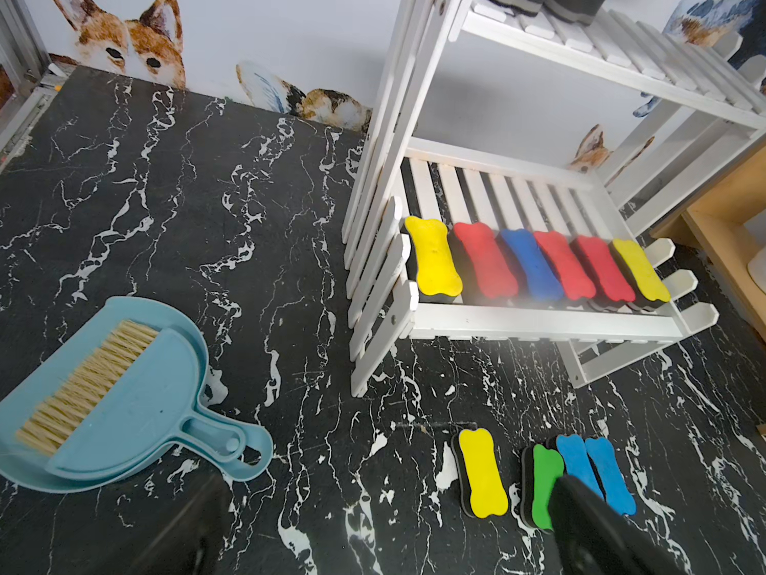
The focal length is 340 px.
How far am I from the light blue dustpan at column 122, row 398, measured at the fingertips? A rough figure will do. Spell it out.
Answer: twenty-eight centimetres
